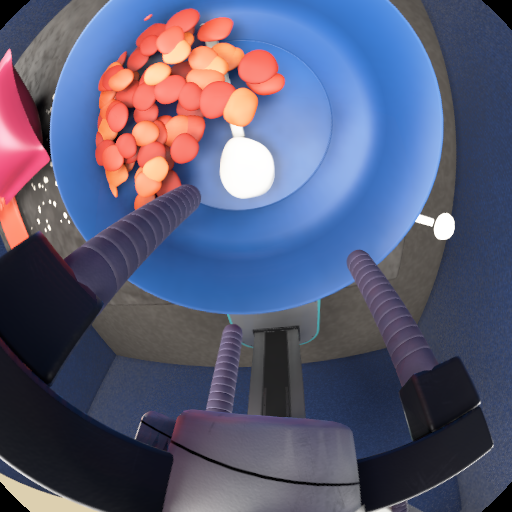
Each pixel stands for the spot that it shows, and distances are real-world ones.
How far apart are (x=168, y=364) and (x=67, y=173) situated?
228.1cm

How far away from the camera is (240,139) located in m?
0.23

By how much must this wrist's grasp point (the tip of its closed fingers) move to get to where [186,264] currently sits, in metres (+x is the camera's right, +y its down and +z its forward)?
(-0.097, 0.003, 0.127)

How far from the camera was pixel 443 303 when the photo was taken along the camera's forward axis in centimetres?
107.2

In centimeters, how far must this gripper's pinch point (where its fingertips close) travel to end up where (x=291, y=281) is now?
11.1

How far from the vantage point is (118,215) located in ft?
0.78

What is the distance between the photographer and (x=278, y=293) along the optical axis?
239 millimetres

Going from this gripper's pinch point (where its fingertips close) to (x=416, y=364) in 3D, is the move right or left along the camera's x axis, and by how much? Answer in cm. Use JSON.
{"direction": "right", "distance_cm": 5.4}

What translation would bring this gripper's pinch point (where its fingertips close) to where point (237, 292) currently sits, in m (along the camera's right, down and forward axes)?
(-0.026, 0.037, 0.109)

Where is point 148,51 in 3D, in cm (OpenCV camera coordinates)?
(-12.8, -24.3, 13.2)

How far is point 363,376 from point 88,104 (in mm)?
2146

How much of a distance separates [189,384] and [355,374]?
156.2 cm

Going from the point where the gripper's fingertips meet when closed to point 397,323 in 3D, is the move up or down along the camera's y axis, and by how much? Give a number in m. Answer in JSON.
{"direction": "down", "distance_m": 0.020}

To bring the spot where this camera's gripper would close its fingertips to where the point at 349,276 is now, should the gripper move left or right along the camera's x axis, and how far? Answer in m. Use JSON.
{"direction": "right", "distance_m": 0.097}

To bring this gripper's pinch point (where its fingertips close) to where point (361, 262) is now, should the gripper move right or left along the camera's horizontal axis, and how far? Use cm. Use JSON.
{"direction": "right", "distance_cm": 5.9}

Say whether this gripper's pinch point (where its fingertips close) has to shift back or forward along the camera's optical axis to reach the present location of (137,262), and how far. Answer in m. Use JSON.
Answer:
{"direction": "back", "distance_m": 0.086}

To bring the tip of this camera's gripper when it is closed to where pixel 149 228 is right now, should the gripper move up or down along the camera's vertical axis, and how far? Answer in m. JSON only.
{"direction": "up", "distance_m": 0.017}

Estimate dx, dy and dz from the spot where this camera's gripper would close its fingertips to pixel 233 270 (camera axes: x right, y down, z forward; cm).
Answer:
(-3.3, 1.1, 13.1)

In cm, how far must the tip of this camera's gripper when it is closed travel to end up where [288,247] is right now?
14.1

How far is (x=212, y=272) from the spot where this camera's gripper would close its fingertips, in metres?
0.14
